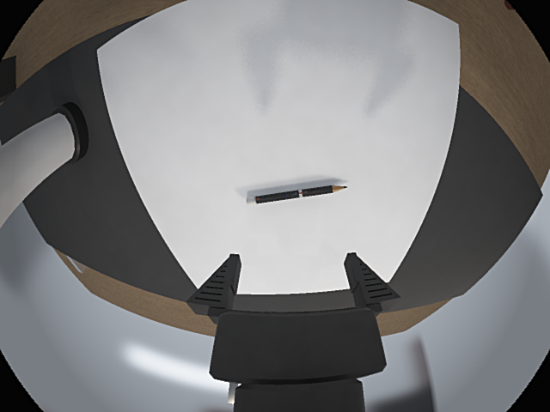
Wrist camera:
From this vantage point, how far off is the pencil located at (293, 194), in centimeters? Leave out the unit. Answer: 20.1
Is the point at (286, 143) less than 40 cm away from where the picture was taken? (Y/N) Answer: Y
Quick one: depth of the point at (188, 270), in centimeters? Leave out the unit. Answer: 31.5
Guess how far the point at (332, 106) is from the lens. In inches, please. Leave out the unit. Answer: 6.0
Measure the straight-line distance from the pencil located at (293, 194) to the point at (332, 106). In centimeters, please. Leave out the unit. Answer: 9.7
